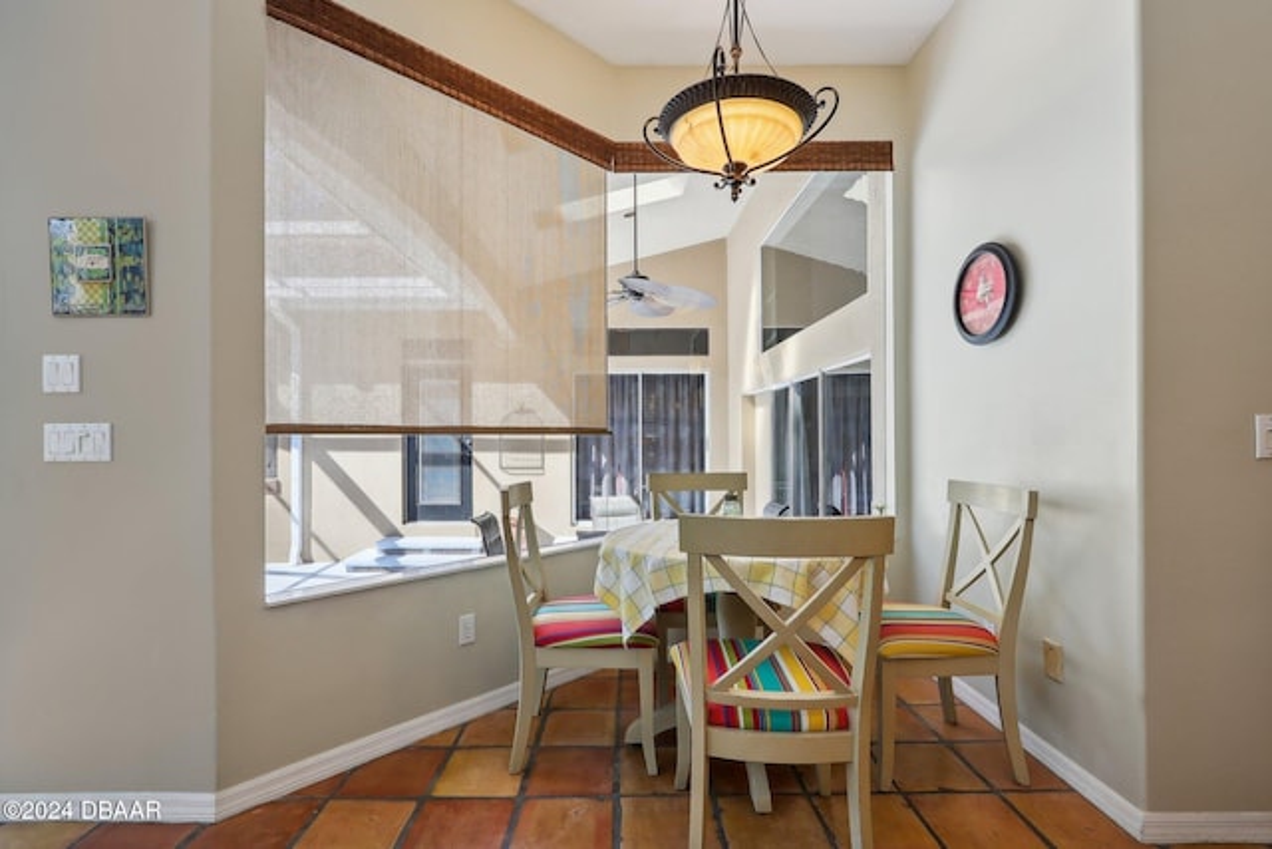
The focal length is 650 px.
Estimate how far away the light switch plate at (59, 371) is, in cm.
194.1
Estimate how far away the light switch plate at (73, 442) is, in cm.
194.4
